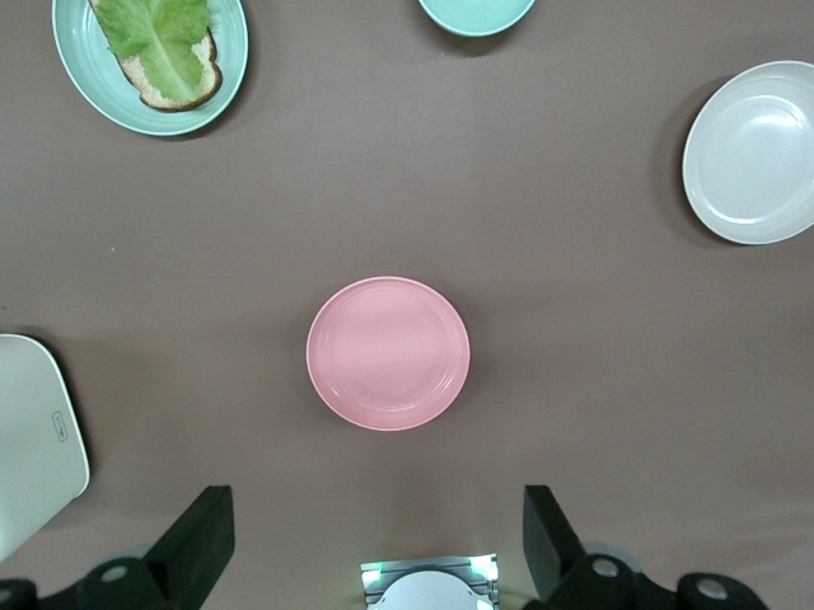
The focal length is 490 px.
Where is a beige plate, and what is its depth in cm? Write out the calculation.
Position in the image: (753, 153)
Opposite edges: (747, 69), (747, 244)
Apparent size = 244 - 69 = 175 px
Physical size ≈ 19.0 cm
Distance from the camera = focal length × physical size / apparent size = 490 × 19.0 / 175 = 53.2 cm
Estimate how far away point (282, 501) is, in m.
0.675
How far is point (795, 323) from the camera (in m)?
0.617
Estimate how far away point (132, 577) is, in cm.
10.2
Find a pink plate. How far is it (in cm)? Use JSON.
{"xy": [388, 353], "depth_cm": 62.1}
